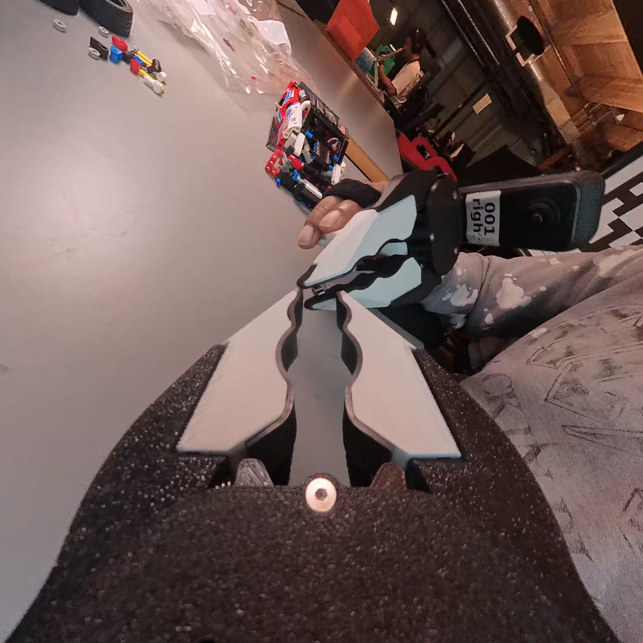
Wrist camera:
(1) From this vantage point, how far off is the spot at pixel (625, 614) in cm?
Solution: 15.4
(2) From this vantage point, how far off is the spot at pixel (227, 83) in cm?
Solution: 38.1
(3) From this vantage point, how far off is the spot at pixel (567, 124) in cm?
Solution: 487.5
